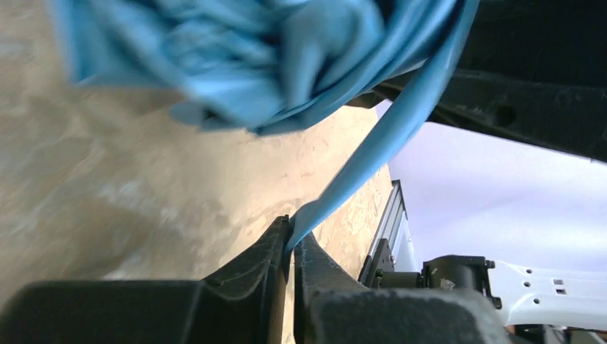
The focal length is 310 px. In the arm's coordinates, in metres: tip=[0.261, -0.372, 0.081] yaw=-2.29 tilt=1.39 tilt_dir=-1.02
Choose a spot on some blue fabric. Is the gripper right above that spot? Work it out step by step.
Blue fabric: pixel (268, 61)
Where the gripper would land: (190, 237)
Gap right in the image ≈ -0.081 m, ignoring height (the point only appears right of the landing spot because of the viewpoint)
Gap up in the image ≈ 0.015 m
Image right, in the arm's axes = (cos(yaw), sin(yaw)) = (cos(-2.29), sin(-2.29)) = (-0.659, -0.752)
Image up, in the arm's axes = (-sin(yaw), cos(yaw)) = (0.752, -0.659)
Move = gap right * image right + gap up * image up = -0.081 * (-0.659, -0.752) + 0.015 * (0.752, -0.659) = (0.065, 0.051) m
Target = tip + move = (0.261, -0.372) + (0.065, 0.051) = (0.326, -0.321) m
Distance to move = sqrt(0.065^2 + 0.051^2) = 0.083 m
Lined up (within 0.02 m)? 0.083 >= 0.02, so no
